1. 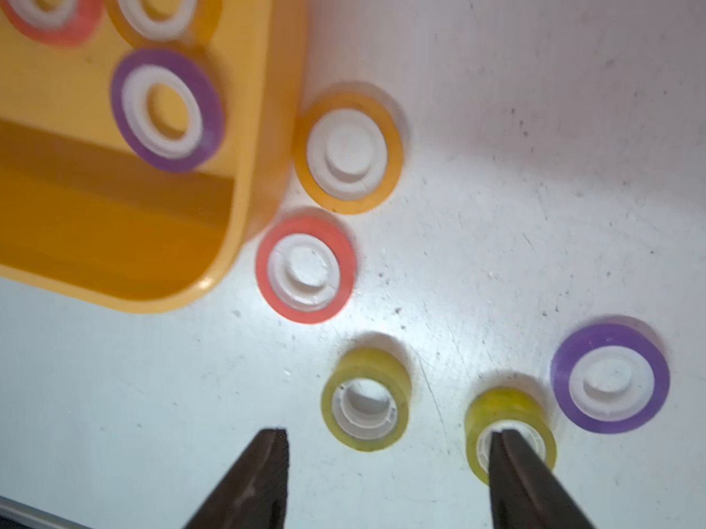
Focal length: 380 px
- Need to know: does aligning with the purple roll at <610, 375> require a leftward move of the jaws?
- no
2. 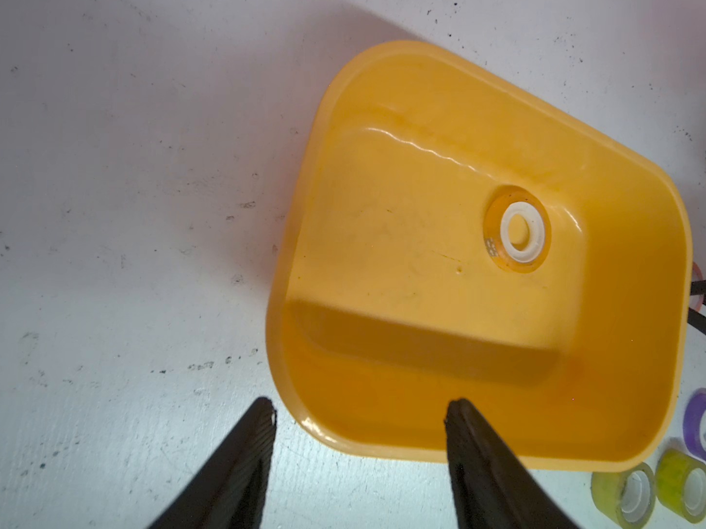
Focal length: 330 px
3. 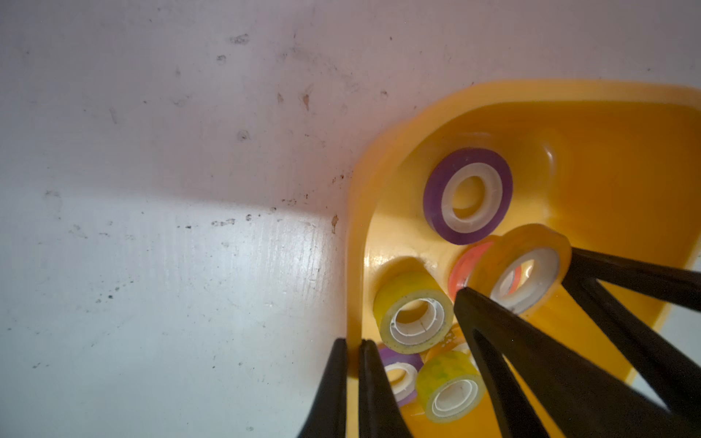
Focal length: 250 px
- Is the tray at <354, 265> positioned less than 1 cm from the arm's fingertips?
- no
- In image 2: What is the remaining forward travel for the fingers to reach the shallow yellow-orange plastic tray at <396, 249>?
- 11.8 cm
